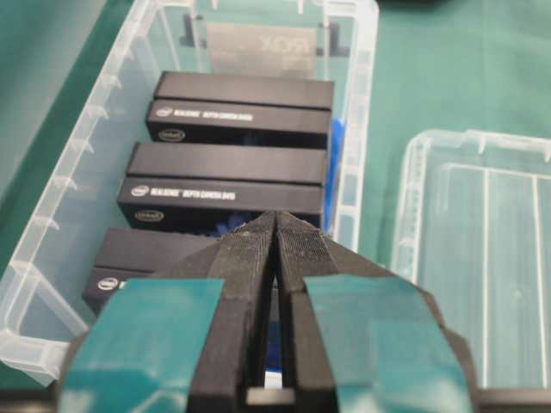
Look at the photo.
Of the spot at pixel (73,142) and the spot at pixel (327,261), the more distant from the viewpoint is the spot at pixel (73,142).
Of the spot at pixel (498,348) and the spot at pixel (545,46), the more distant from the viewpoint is the spot at pixel (545,46).
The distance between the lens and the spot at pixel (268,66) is 482 millimetres.
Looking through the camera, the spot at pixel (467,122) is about 553 millimetres away.
